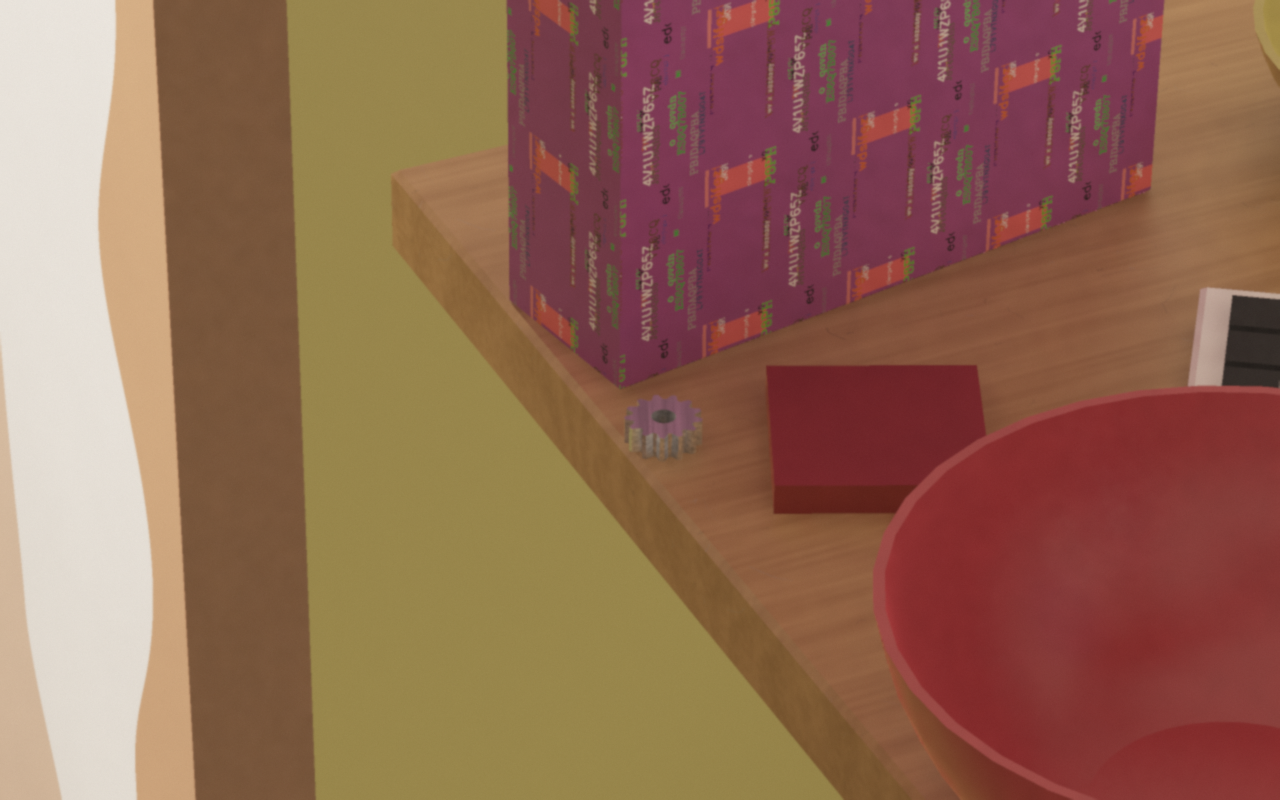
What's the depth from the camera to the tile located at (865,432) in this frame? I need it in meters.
Around 1.42 m
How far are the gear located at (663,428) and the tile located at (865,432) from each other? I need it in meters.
Around 0.06 m
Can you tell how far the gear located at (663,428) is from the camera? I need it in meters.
Around 1.42 m
